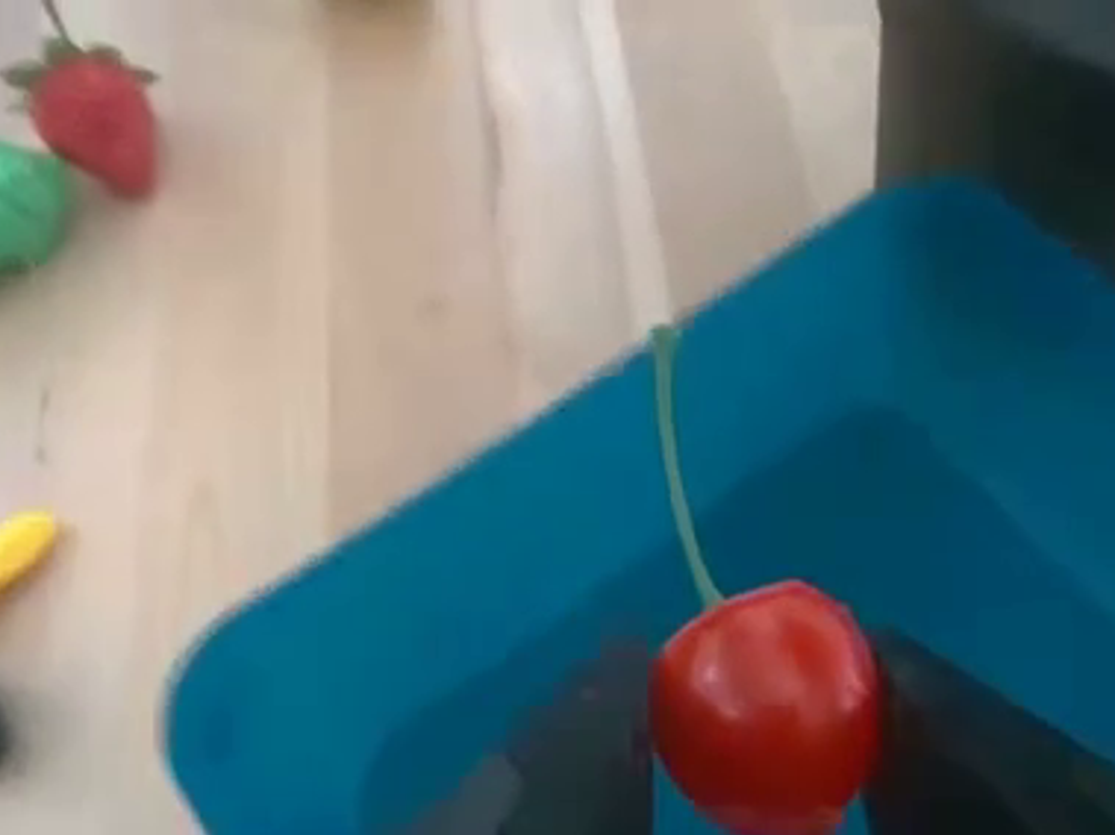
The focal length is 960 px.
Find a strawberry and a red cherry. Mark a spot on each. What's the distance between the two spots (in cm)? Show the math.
Strawberry: pixel (89, 101), depth ≈ 26.6 cm
Red cherry: pixel (769, 689), depth ≈ 9.4 cm
Gap in the image plane ≈ 21.6 cm
Depth gap = 26.6 − 9.4 = 17.2 cm
Total distance = √(gap in the image plane² + depth gap²) = √(21.6² + 17.2²) = 27.6 cm
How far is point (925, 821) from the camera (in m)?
0.08
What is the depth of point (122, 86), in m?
0.27
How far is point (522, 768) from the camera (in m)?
0.07
